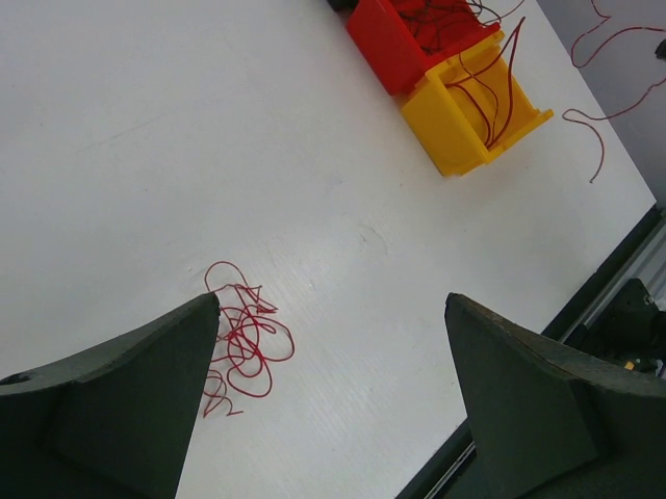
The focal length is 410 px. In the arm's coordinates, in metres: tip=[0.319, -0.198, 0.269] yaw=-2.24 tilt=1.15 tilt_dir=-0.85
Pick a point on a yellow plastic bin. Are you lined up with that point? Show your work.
Yellow plastic bin: at (442, 114)
Where the gripper would land if lowered vertically: (229, 331)
Offset right in the picture ≈ 0.204 m
Offset up in the picture ≈ 0.235 m
Picture right, in the arm's axes = (cos(yaw), sin(yaw)) = (cos(-2.24), sin(-2.24)) = (-0.620, -0.784)
Picture up, in the arm's axes = (-sin(yaw), cos(yaw)) = (0.784, -0.620)
Move = offset right × picture right + offset up × picture up = 0.204 × (-0.620, -0.784) + 0.235 × (0.784, -0.620) = (0.058, -0.306) m
Target = tip + move = (0.319, -0.198) + (0.058, -0.306) = (0.377, -0.504) m
Length of the move = √(0.058² + (-0.306)²) = 0.311 m
Lined up (within 0.02 m)? 0.311 ≥ 0.02, so no
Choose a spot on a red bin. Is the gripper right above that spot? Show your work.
Red bin: at (403, 36)
Where the gripper would land if lowered vertically: (229, 331)
Offset right in the picture ≈ 0.146 m
Offset up in the picture ≈ 0.302 m
Picture right, in the arm's axes = (cos(yaw), sin(yaw)) = (cos(-2.24), sin(-2.24)) = (-0.620, -0.784)
Picture up, in the arm's axes = (-sin(yaw), cos(yaw)) = (0.784, -0.620)
Move = offset right × picture right + offset up × picture up = 0.146 × (-0.620, -0.784) + 0.302 × (0.784, -0.620) = (0.146, -0.302) m
Target = tip + move = (0.319, -0.198) + (0.146, -0.302) = (0.465, -0.500) m
Length of the move = √(0.146² + (-0.302)²) = 0.335 m
Lined up (within 0.02 m)? 0.335 ≥ 0.02, so no
